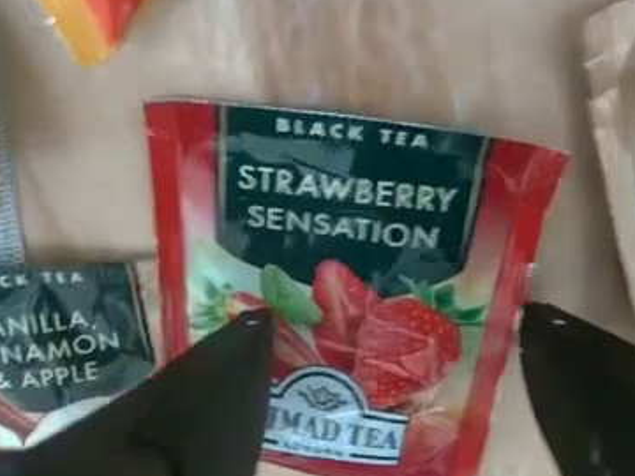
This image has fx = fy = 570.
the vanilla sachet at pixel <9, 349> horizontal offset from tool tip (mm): 69 to the left
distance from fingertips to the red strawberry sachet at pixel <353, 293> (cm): 2
